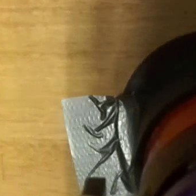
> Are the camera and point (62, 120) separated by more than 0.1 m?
yes
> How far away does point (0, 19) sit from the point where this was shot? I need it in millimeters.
about 237 mm
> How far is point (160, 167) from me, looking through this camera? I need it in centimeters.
about 13.8 cm
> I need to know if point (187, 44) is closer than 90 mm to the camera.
no
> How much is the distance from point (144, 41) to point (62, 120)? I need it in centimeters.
about 6.5 cm
